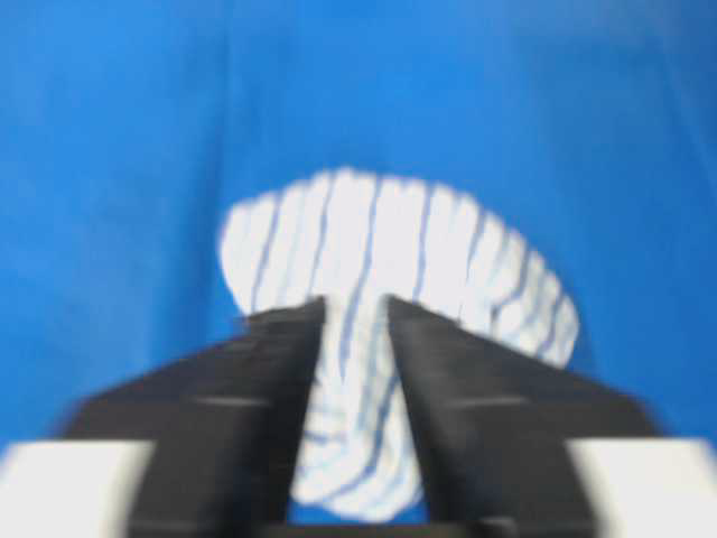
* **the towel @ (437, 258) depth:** 374 millimetres.
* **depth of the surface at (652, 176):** 405 millimetres.
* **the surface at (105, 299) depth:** 369 millimetres.
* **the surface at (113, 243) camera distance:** 389 millimetres.
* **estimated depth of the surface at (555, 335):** 348 millimetres.
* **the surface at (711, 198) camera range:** 394 millimetres.
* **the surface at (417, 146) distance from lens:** 423 millimetres.
